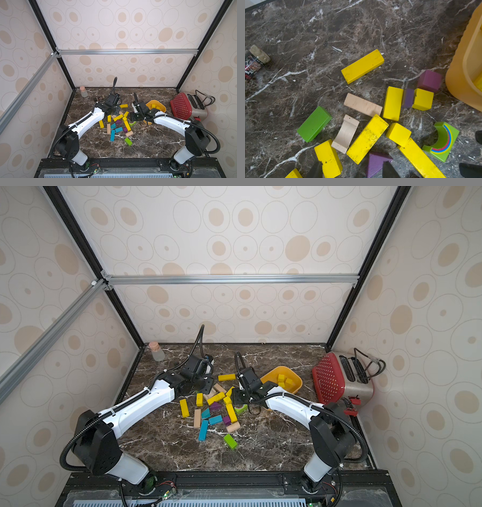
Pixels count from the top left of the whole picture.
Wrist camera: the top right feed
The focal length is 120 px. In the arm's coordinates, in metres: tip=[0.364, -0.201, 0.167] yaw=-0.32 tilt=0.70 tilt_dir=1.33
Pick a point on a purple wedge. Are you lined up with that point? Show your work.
Purple wedge: pixel (377, 162)
Going straight down, the gripper lands at: (356, 145)
Error right in the image ≈ 0.035 m
Error up in the image ≈ -0.023 m
Image right, in the arm's axes = (cos(yaw), sin(yaw)) = (cos(-0.32), sin(-0.32)) = (0.949, -0.315)
Image up, in the arm's axes = (-sin(yaw), cos(yaw)) = (0.315, 0.949)
Move = error right × image right + error up × image up = 0.035 × (0.949, -0.315) + (-0.023) × (0.315, 0.949) = (0.026, -0.033) m
New position = tip + move = (0.364, -0.201) + (0.026, -0.033) = (0.390, -0.234) m
Length of the move = √(0.026² + (-0.033)²) = 0.042 m
Lined up (within 0.02 m)? 0.042 ≥ 0.02, so no
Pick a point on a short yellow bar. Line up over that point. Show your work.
Short yellow bar: pixel (329, 160)
Going straight down, the gripper lands at: (356, 145)
Error right in the image ≈ -0.050 m
Error up in the image ≈ -0.022 m
Image right, in the arm's axes = (cos(yaw), sin(yaw)) = (cos(-0.32), sin(-0.32)) = (0.949, -0.315)
Image up, in the arm's axes = (-sin(yaw), cos(yaw)) = (0.315, 0.949)
Move = error right × image right + error up × image up = -0.050 × (0.949, -0.315) + (-0.022) × (0.315, 0.949) = (-0.054, -0.005) m
New position = tip + move = (0.364, -0.201) + (-0.054, -0.005) = (0.310, -0.206) m
Length of the move = √((-0.054)² + (-0.005)²) = 0.054 m
Lined up to begin with (within 0.02 m)? 0.054 ≥ 0.02, so no
